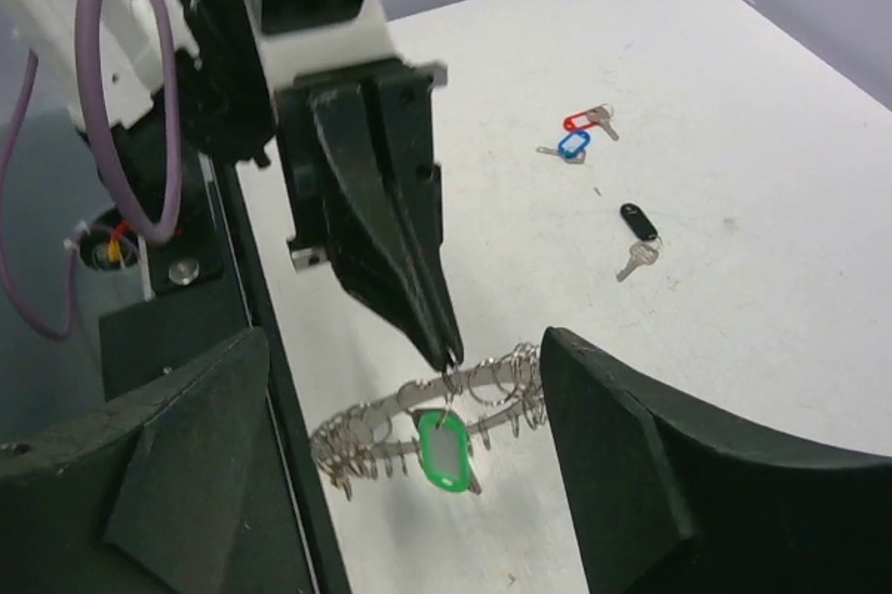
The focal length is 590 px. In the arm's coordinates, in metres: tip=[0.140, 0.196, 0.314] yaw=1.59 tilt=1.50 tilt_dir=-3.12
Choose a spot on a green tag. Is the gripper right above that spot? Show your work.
Green tag: pixel (442, 433)
Where the gripper would land: (440, 561)
Gap right in the image ≈ 0.007 m
Gap up in the image ≈ 0.020 m
Image right, in the arm's axes = (cos(yaw), sin(yaw)) = (cos(1.59), sin(1.59)) = (-0.019, 1.000)
Image up, in the arm's axes = (-sin(yaw), cos(yaw)) = (-1.000, -0.019)
Move = gap right × image right + gap up × image up = 0.007 × (-0.019, 1.000) + 0.020 × (-1.000, -0.019) = (-0.020, 0.007) m
Goal = tip + move = (0.140, 0.196) + (-0.020, 0.007) = (0.120, 0.203) m
Distance to move = √((-0.020)² + 0.007²) = 0.021 m
Lined up (within 0.02 m)? 0.021 ≥ 0.02, so no
